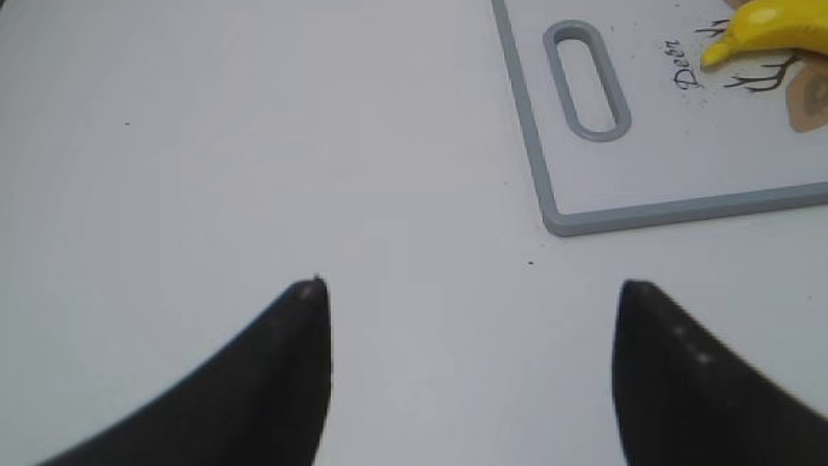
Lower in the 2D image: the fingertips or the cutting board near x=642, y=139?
The fingertips
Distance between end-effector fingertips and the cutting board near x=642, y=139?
Approximately 330mm
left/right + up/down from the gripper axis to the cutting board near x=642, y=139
Right 109mm, down 72mm
